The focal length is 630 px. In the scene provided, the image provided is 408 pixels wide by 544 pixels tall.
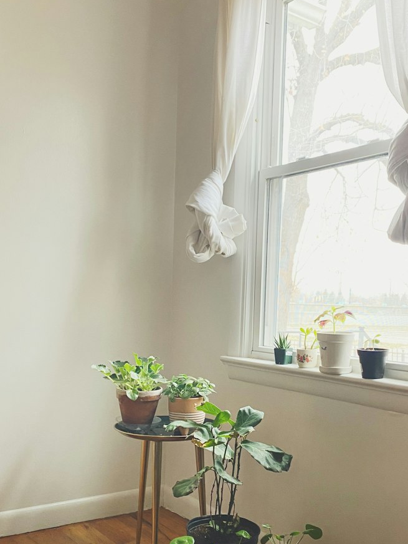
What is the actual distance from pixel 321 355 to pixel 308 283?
393 millimetres

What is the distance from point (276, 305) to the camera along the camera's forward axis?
2.68m

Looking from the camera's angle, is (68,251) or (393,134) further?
(68,251)

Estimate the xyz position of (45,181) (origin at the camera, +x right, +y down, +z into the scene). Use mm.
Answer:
(-702, -396, 2875)

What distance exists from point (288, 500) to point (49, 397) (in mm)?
1196

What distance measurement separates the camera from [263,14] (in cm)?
267

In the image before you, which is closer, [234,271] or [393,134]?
[393,134]

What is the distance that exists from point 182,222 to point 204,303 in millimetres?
457

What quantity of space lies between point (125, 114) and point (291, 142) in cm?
89

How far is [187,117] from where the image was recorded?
3.18 metres

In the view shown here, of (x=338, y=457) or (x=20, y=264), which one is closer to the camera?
(x=338, y=457)

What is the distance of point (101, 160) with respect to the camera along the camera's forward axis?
3042 mm

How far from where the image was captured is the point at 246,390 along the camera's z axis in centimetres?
264

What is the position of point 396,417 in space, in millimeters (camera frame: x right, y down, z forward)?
(623, 469, 1961)

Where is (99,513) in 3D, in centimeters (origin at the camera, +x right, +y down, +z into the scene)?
(-50, 116, 295)

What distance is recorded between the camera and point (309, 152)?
8.44ft

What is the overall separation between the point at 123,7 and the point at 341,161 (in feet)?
4.72

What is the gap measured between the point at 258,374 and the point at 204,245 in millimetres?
603

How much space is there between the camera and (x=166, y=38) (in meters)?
3.25

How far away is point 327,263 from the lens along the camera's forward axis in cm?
243

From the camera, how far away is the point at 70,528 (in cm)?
282
